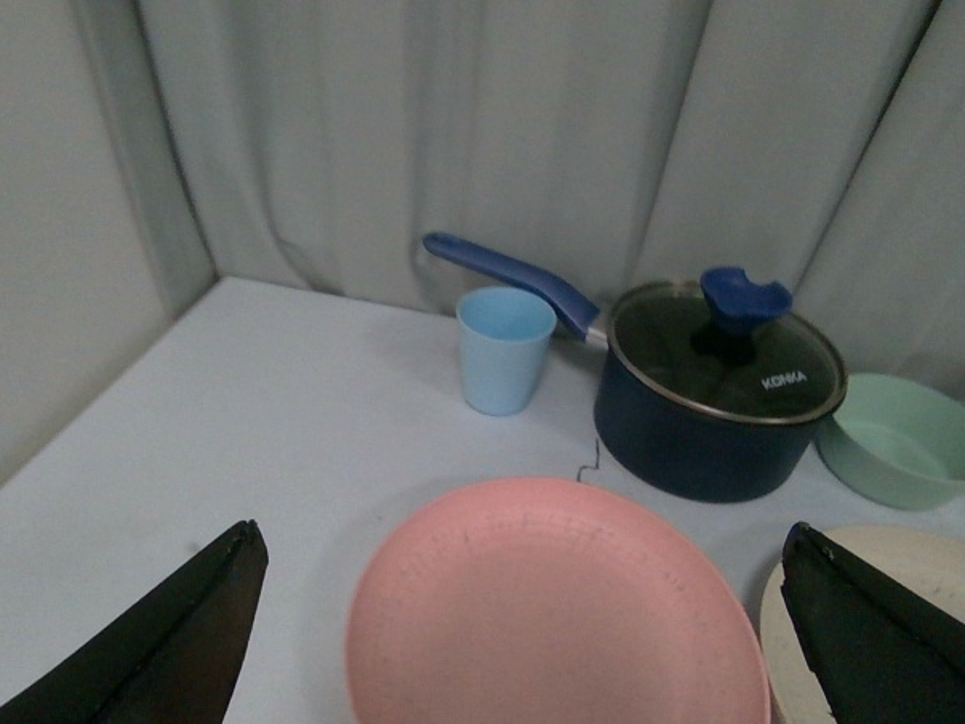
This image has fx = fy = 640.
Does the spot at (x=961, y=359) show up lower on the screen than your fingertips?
Nope.
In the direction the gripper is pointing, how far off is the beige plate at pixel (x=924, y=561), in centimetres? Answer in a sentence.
The forward distance from the fingertips along the tool axis to the beige plate at pixel (x=924, y=561) is 22.1 cm.
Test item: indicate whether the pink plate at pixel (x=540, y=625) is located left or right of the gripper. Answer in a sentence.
From the hand's current position, the pink plate at pixel (x=540, y=625) is to the right.
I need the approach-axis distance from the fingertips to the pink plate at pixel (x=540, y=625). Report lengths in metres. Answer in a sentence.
The remaining forward travel before the fingers are even with the pink plate at pixel (x=540, y=625) is 0.182 m.
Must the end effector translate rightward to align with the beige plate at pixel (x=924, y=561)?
yep
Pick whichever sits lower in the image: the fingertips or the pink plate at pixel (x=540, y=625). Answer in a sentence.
The pink plate at pixel (x=540, y=625) is lower in the image.
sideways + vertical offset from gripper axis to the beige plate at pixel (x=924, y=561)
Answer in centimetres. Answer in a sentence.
The sideways and vertical offset from the gripper's axis to the beige plate at pixel (x=924, y=561) is 29.5 cm right and 22.8 cm down.
